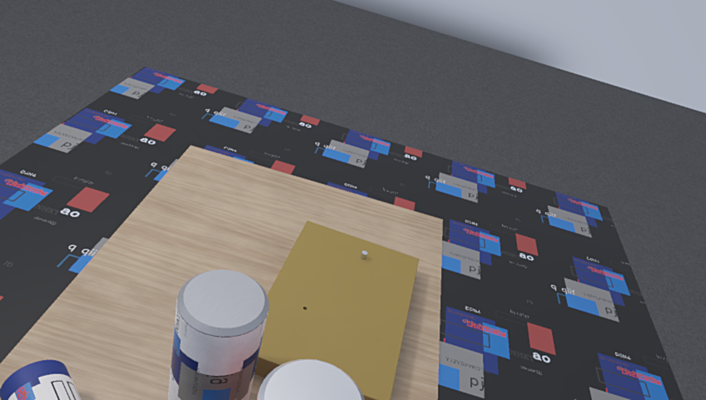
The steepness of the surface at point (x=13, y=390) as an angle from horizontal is 44 deg.
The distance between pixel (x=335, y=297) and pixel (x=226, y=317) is 196 mm.
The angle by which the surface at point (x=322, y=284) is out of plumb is 90 deg.
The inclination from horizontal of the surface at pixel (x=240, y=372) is 90 deg.
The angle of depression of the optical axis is 33 deg.
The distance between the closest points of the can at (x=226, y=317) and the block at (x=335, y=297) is 6 mm.
